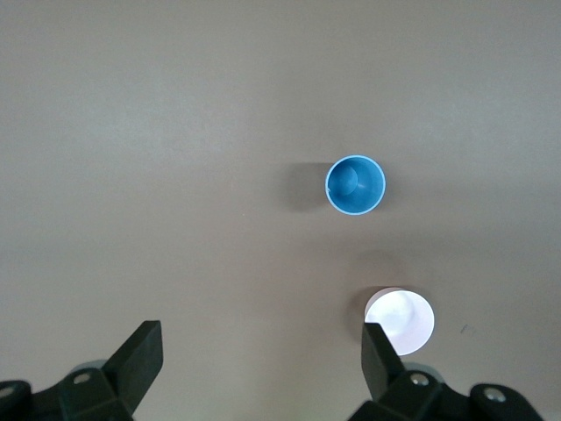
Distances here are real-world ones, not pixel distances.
Operator: Distance, the spot at pixel [214, 388] to the spot at pixel [410, 210]?
Robot: 0.493 m
Operator: What's the distance from my viewpoint to the spot at pixel [214, 388]?
Robot: 0.644 m
Operator: What's the 3D distance the spot at [399, 320] to the spot at pixel [23, 224]?
Robot: 0.687 m
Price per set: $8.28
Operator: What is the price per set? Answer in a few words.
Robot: $8.28
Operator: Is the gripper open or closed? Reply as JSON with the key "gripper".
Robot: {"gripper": "open"}
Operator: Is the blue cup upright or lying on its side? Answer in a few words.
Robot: It is upright
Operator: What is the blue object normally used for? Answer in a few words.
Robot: Holding drinks
Operator: If I'm looking through this camera, how far away is the spot at [399, 320]?
Robot: 0.612 m
